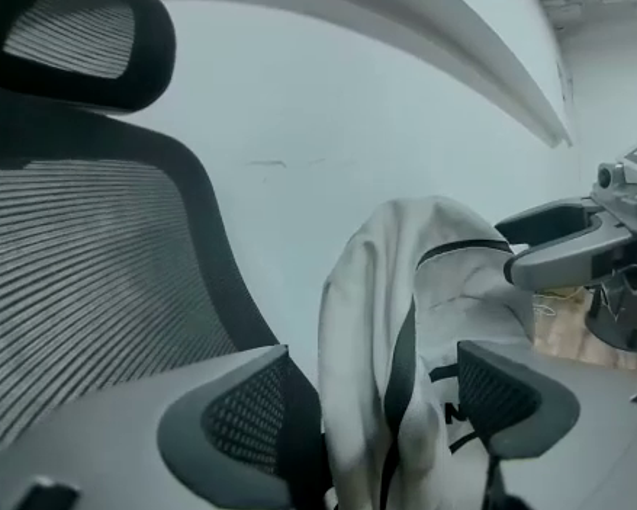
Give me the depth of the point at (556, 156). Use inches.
about 46.9 inches

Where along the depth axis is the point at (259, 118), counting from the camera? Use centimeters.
about 36.7 centimeters

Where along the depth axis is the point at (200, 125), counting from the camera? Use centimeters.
about 33.5 centimeters

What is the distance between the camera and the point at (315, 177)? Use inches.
about 17.2 inches

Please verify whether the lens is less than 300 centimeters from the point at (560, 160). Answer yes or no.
yes

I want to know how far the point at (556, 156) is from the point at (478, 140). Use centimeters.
about 182.4 centimeters

